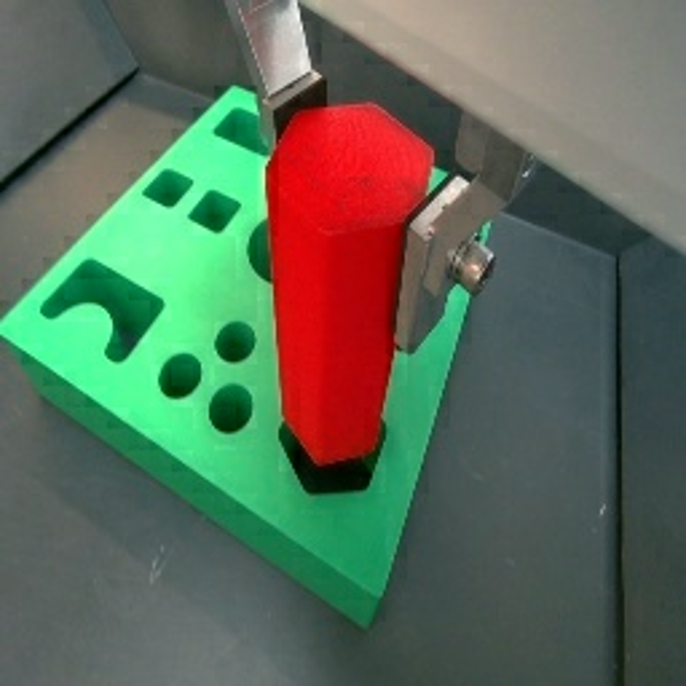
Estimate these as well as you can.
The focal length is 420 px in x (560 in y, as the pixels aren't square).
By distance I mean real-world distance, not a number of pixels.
Straight-line distance, point <652, 298> to point <574, 564>: 16.7 cm.
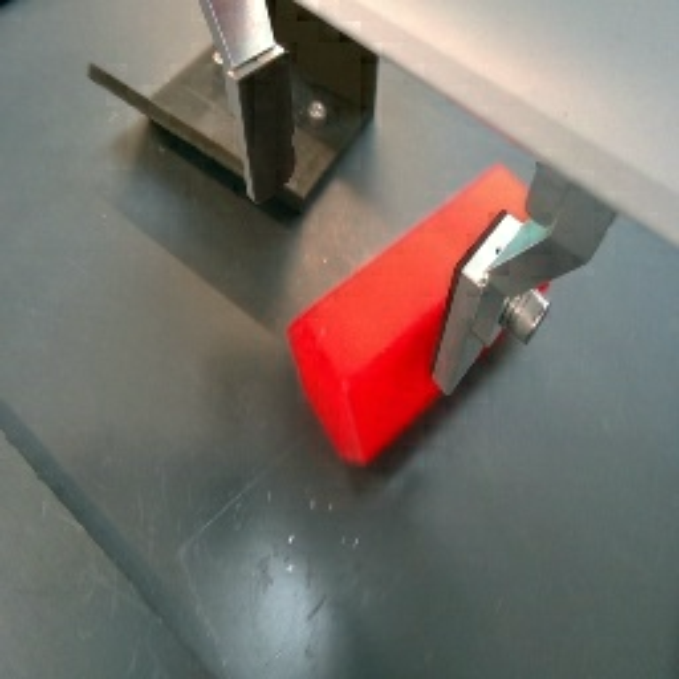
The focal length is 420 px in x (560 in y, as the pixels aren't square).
Straight-line distance, point <160, 627> to point <271, 523>: 4.4 cm.
